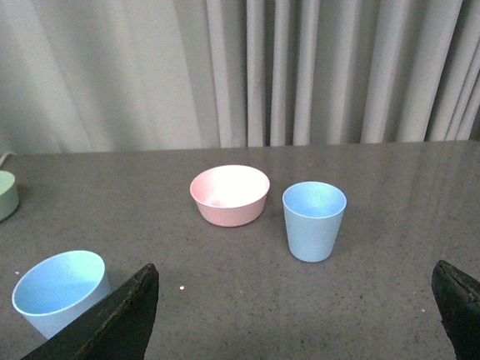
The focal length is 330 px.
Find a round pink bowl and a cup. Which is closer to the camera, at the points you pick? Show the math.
Round pink bowl: at (228, 193), depth ≈ 56.0 cm
Cup: at (313, 205), depth ≈ 44.9 cm
Compare the depths: 44.9 < 56.0
Answer: cup
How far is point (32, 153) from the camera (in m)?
0.738
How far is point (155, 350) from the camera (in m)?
0.329
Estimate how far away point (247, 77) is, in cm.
64.5
